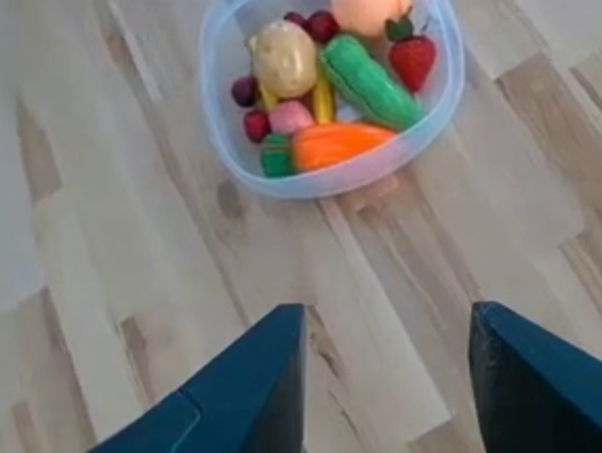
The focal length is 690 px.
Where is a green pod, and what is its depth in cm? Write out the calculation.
Location: (371, 89)
Endpoints: (327, 44), (407, 128)
Size in the image = √((407 − 327)² + (128 − 44)²) = 116 px
Physical size ≈ 7.9 cm
Distance = focal length × physical size / size in the image = 690 × 7.9 / 116 = 47.0 cm
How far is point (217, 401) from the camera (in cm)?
7.2
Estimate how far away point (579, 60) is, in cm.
45.2
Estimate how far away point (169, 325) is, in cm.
47.6
